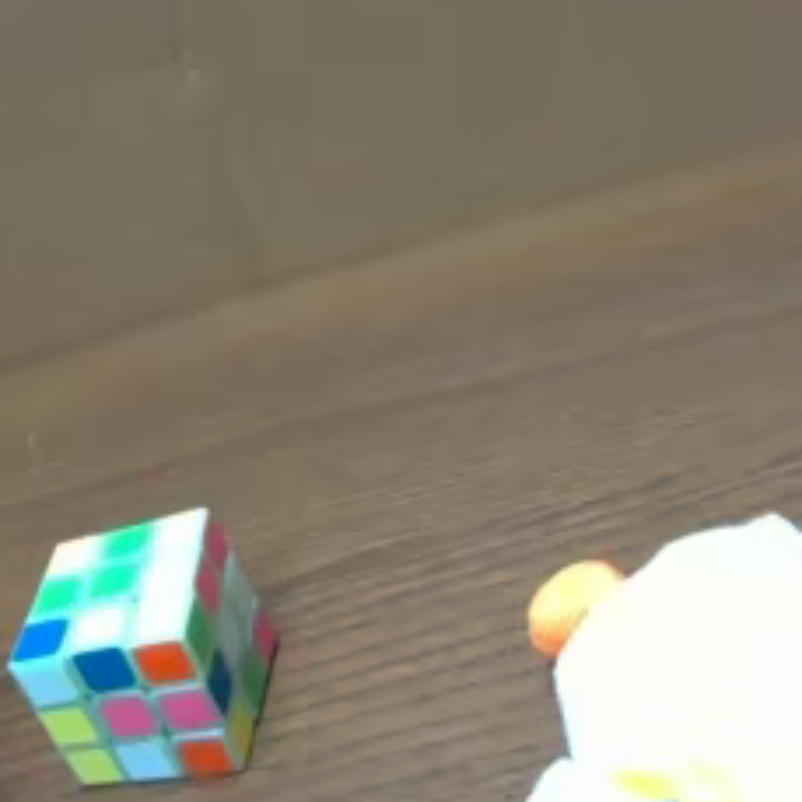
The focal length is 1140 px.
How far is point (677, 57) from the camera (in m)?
0.574
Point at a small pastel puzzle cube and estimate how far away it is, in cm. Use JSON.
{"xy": [148, 635], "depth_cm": 32.1}
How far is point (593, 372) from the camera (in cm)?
46.3
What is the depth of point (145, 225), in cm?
63.3
